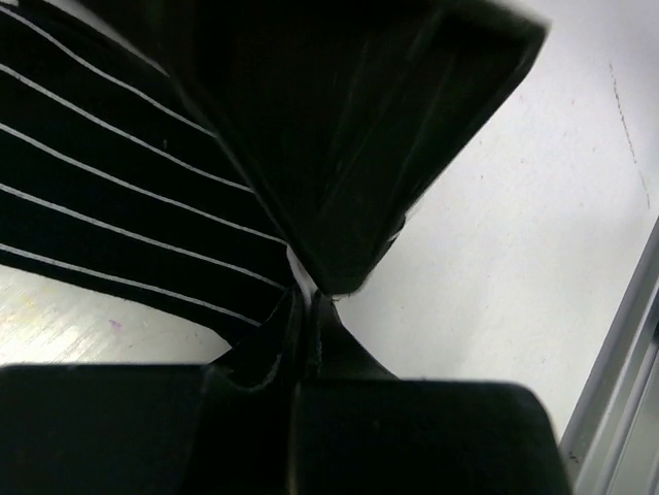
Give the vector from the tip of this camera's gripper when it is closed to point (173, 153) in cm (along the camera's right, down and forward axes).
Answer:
(-5.2, -5.4, 0.2)

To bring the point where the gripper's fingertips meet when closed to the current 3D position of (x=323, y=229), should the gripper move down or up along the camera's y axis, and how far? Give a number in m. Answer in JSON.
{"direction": "up", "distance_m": 0.023}

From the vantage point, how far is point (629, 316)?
22.7 centimetres

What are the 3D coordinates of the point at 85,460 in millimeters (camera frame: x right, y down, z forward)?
(-18, 16, 30)

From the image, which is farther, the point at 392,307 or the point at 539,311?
the point at 539,311

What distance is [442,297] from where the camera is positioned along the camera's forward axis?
18.4 centimetres

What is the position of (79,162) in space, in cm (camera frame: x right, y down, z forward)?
(-8.7, -3.1, 13.9)

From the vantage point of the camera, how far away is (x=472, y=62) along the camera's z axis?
7.3 centimetres

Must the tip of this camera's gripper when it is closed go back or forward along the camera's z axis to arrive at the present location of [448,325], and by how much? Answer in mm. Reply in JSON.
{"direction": "forward", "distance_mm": 33}

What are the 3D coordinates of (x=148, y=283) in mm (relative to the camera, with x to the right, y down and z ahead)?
(-62, 11, 140)

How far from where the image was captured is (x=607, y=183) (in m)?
0.243

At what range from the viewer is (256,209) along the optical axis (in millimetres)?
158

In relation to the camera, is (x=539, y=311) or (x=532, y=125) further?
(x=532, y=125)

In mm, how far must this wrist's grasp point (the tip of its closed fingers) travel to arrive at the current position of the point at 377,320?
36

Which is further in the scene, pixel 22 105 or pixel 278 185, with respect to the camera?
pixel 22 105

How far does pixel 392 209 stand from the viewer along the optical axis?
0.099 metres

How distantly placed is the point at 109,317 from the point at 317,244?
0.267 feet

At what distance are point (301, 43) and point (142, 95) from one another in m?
0.106

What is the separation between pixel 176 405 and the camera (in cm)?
3.2

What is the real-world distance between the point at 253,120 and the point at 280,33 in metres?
0.016

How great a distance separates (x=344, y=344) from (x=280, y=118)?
5.1 cm

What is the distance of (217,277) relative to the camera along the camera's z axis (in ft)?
0.484

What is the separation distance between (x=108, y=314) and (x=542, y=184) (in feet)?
0.721

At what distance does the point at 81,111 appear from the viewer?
14.2cm

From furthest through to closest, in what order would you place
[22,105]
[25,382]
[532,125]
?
[532,125]
[22,105]
[25,382]

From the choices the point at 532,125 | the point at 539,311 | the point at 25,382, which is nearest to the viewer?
the point at 25,382

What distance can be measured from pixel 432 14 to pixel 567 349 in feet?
0.645
